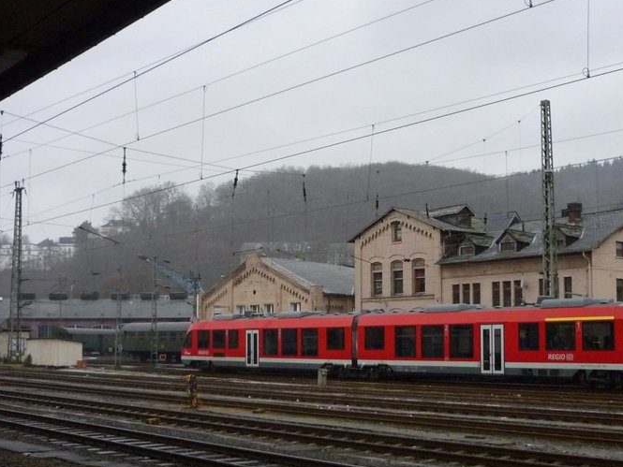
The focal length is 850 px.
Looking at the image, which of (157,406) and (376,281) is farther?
(376,281)

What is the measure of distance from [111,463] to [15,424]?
21.3ft

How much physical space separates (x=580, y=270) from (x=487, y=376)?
690 inches

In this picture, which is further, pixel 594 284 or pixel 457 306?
pixel 594 284

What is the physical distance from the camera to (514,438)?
53.9 feet

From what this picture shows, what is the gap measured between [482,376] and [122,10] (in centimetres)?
2408

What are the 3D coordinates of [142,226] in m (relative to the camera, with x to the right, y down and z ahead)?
(-12.15, -0.46, 61.81)

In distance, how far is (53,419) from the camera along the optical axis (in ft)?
66.2

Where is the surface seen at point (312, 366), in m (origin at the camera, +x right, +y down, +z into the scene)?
(0.04, 5.82, 37.19)

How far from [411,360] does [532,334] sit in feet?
19.9

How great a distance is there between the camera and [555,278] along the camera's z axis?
30134mm

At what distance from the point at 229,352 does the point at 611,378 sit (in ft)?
66.9

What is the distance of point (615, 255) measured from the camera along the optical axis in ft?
153

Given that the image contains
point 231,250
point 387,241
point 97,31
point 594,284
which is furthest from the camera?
point 231,250

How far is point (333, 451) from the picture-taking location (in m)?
15.0

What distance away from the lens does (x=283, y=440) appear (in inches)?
652

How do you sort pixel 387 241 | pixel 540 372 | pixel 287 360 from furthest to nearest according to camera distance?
pixel 387 241 > pixel 287 360 > pixel 540 372

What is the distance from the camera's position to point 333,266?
68495mm

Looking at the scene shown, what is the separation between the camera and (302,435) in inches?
649

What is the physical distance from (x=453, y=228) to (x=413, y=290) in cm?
457

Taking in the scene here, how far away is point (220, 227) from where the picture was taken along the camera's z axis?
6030 cm

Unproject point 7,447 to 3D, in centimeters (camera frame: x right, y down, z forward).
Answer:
(-568, 401, 1596)

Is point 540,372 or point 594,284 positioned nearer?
point 540,372
